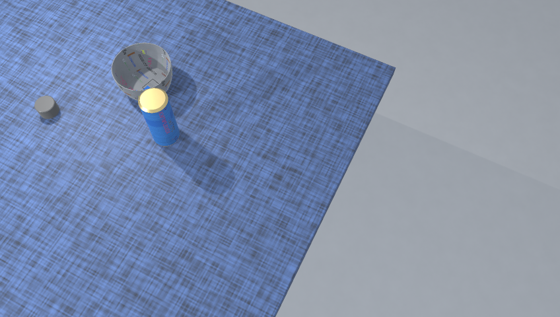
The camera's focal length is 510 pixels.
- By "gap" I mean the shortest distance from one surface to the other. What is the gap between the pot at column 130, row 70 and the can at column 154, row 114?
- Approximately 4.7 centimetres
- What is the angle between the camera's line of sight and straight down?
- Approximately 26°
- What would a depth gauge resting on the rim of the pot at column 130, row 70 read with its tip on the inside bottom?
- Approximately 6.2 centimetres
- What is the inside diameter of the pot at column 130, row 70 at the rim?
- Approximately 11.5 centimetres
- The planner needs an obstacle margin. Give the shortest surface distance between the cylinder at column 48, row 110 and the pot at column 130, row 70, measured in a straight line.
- Approximately 12.8 centimetres
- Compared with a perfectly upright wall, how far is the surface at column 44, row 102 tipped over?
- Approximately 90°
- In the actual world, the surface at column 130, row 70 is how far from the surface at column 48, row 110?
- Approximately 18.2 centimetres
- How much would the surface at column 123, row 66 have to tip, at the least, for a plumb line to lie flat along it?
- Approximately 14°
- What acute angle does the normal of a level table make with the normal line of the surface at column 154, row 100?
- Approximately 0°
